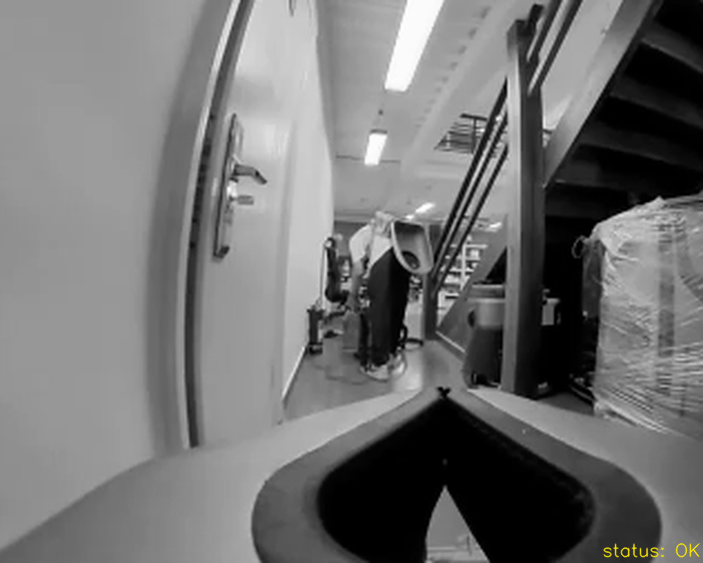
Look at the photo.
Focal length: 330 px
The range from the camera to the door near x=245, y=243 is 1.38 m.
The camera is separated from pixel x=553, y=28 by 1.62 m.
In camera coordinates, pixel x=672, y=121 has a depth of 1.41 m.
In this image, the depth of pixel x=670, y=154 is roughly 1.60 m.
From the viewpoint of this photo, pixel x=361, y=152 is 3.47 m away.
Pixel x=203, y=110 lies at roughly 0.81 m from the camera.
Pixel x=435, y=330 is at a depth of 3.21 m.
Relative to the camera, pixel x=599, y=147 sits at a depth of 1.68 m.
